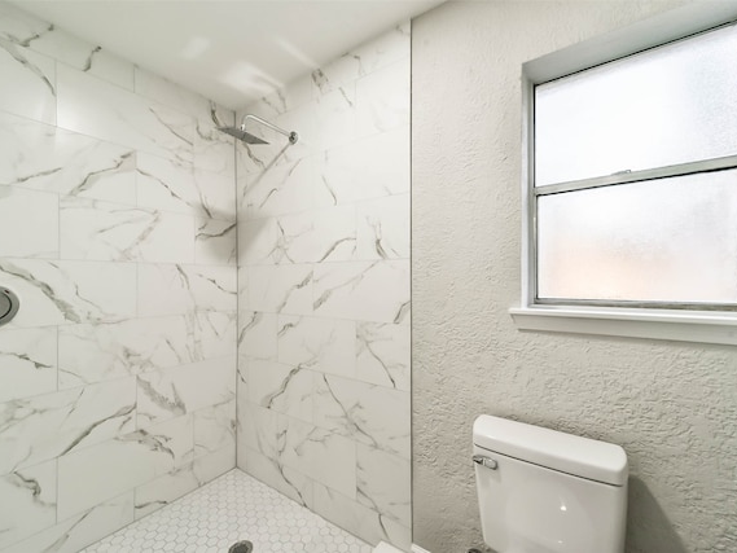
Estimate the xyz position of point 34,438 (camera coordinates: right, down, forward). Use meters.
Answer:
(-1.32, 0.64, 1.24)

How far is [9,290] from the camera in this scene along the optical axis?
1194mm

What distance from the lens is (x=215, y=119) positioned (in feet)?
6.21

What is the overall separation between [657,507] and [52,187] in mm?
2376

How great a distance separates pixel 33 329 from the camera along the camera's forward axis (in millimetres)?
1245

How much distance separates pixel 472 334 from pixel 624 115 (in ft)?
2.88

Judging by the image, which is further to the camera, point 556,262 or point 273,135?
point 273,135

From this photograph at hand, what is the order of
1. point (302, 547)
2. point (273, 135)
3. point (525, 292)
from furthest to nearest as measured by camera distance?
point (273, 135) > point (302, 547) > point (525, 292)

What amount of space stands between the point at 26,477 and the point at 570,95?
2.50 meters

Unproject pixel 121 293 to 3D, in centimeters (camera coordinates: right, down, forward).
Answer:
(-117, 8, 149)

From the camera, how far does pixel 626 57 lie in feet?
3.49

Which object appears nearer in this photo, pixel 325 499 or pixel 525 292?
pixel 525 292

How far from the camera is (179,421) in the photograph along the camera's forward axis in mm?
1685

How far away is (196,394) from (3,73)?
160 centimetres

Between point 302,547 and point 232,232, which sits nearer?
point 302,547

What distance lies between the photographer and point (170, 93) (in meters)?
1.68

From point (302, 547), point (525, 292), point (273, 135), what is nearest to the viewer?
point (525, 292)

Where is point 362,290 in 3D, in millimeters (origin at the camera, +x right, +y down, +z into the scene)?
(-31, 64, 1432)

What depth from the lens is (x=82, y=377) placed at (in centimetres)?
136

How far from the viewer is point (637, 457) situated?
939 mm

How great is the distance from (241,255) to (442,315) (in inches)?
51.6

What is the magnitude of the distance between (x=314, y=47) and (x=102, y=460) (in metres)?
2.10

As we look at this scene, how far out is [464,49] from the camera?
1.20 metres
